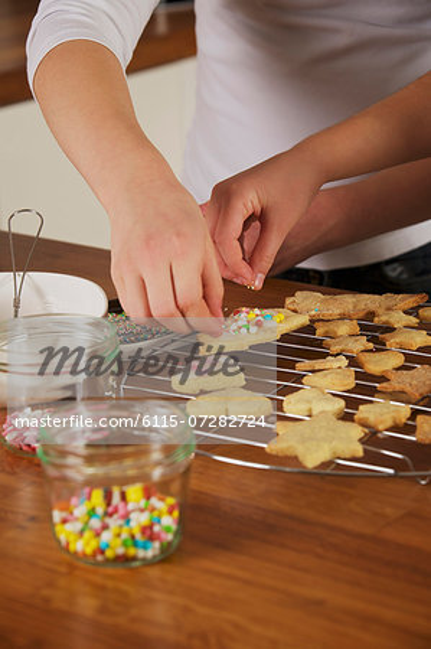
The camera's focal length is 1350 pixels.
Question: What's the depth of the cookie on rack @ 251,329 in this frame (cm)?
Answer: 88.0 cm

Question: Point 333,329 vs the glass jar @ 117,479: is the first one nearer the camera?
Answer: nope

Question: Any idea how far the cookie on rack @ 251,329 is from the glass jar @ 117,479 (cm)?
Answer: 24.6 cm

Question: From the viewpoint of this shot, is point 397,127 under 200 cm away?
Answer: yep

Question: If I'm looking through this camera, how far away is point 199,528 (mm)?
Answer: 679 mm

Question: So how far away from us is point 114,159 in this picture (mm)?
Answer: 805 mm

